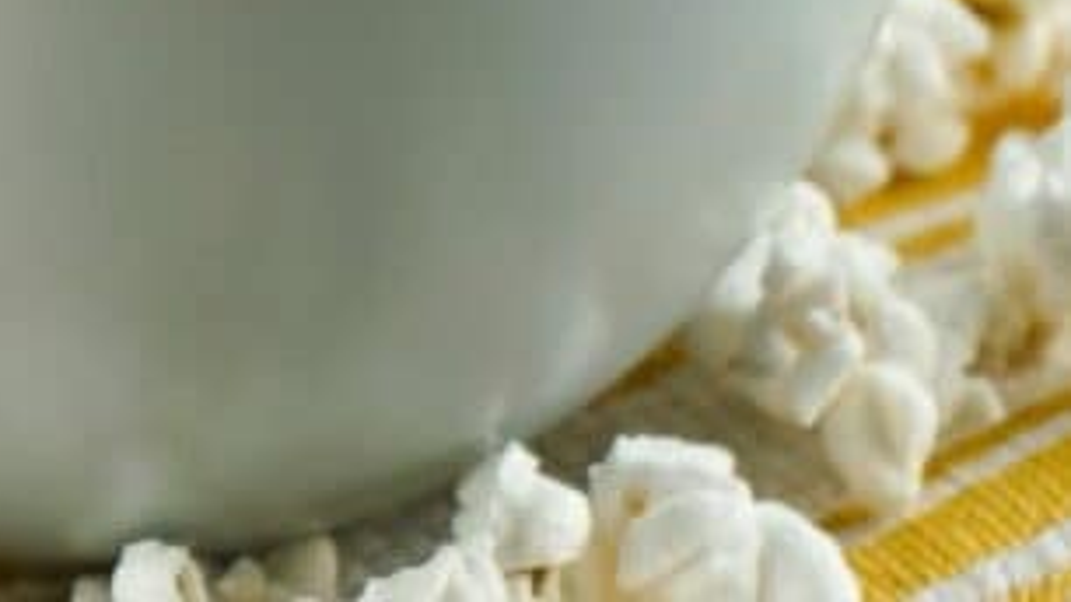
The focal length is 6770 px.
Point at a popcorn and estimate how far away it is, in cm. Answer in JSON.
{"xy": [834, 348], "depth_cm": 61.3}
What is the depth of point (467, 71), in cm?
56.5
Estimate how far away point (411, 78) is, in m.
0.56
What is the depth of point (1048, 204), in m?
0.63
